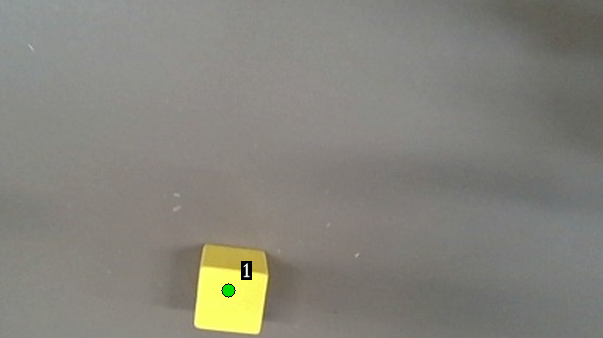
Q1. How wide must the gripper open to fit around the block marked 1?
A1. About 5.0 cm.

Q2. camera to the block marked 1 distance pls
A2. About 41.2 cm.

